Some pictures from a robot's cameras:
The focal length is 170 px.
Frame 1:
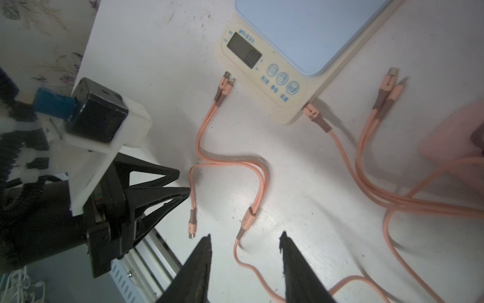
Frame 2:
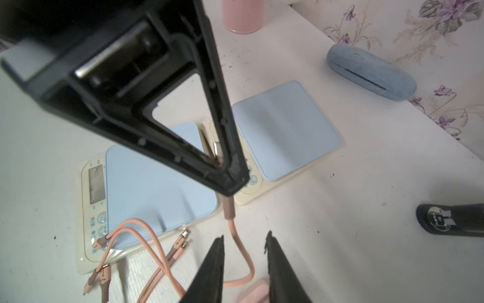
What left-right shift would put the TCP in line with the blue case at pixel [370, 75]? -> right: 0.219 m
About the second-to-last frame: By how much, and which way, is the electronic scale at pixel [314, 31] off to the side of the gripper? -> right: 0.062 m
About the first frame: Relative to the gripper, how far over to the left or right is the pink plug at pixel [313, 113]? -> right: 0.067 m
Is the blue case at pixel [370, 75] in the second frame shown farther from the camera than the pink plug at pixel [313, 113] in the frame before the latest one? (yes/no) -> yes
